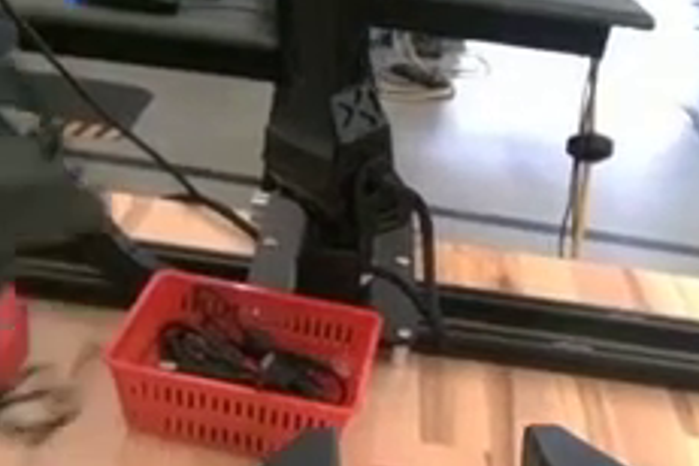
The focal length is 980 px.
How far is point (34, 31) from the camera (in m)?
1.050
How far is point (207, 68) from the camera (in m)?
1.103
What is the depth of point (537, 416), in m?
0.664
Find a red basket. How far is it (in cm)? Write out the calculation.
Pixel: (189, 410)
Endpoints: (113, 343), (362, 392)
Size in pixels = √((362 − 113)² + (392 − 343)²) = 254 px
Actual size ≈ 15.1 cm
Distance from the camera = focal length × actual size ÷ size in pixels = 980 × 15.1 ÷ 254 = 58.3 cm
